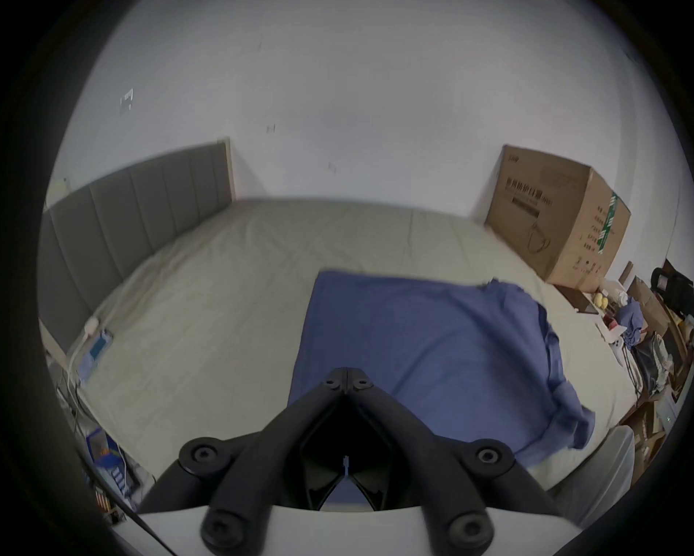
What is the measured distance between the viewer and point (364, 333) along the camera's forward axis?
1.184ft

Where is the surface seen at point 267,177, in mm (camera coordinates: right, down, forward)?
(-443, -563, 1014)

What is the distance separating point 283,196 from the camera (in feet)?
3.535

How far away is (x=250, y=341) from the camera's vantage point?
1.075 feet

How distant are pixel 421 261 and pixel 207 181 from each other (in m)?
1.004

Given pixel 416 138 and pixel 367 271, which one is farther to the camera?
pixel 416 138

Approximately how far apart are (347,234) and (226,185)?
804 millimetres

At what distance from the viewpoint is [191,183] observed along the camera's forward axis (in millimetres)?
677

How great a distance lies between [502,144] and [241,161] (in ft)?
4.823

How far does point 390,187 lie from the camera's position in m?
1.014

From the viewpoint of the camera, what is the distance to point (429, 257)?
604mm

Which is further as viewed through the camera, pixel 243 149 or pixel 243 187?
pixel 243 187

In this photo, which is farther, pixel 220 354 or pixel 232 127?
pixel 232 127

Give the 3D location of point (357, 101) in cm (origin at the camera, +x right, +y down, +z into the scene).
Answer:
(5.2, -84.9, 75.9)

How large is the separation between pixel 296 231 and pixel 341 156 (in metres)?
0.539

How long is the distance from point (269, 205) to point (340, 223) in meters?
0.419

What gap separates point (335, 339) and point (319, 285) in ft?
0.492

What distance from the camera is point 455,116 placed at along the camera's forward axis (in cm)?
73.4

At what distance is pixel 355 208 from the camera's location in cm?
93.3

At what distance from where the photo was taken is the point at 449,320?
1.284ft

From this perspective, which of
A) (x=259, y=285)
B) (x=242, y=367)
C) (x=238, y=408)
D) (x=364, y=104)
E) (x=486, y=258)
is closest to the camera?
(x=238, y=408)

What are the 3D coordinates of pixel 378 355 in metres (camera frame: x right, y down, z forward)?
(0.052, 0.127, 0.325)

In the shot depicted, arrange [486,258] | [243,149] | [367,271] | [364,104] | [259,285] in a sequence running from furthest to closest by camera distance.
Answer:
1. [243,149]
2. [364,104]
3. [486,258]
4. [367,271]
5. [259,285]
